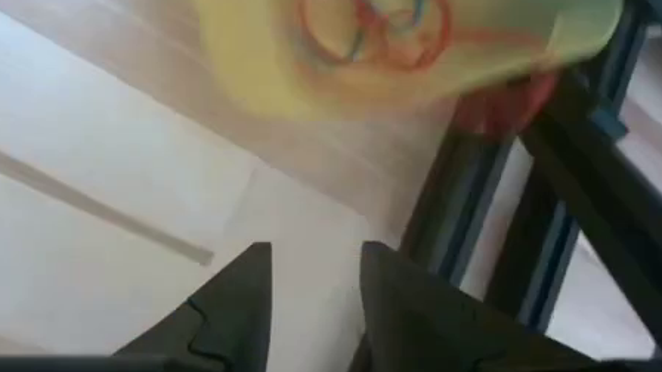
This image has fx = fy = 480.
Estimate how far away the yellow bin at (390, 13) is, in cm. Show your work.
Actual size ≈ 15.5 cm
Endpoints: (200, 13), (619, 13)
Apparent size = 619 - 200 = 419 px
Depth = focal length × actual size / apparent size = 480 × 15.5 / 419 = 17.8 cm
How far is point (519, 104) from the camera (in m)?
0.178
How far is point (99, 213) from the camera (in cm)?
15.9
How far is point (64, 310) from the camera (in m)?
0.155
